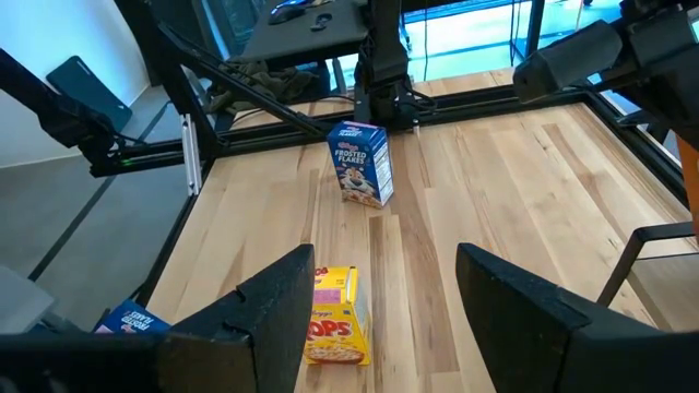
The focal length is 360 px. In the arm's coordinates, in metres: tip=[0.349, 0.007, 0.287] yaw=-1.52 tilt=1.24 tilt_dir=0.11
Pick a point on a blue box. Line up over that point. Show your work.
Blue box: at (129, 320)
Where the gripper would land: below the picture
Error right in the picture ≈ -0.253 m
Error up in the picture ≈ 0.103 m
Picture right, in the arm's axes = (cos(yaw), sin(yaw)) = (cos(-1.52), sin(-1.52)) = (0.051, -0.999)
Picture up, in the arm's axes = (-sin(yaw), cos(yaw)) = (0.999, 0.051)
Move = error right × picture right + error up × picture up = -0.253 × (0.051, -0.999) + 0.103 × (0.999, 0.051) = (0.090, 0.258) m
New position = tip + move = (0.349, 0.007) + (0.090, 0.258) = (0.439, 0.265) m
Length of the move = √(0.090² + 0.258²) = 0.273 m
Lined up to begin with (within 0.02 m)? 0.273 ≥ 0.02, so no
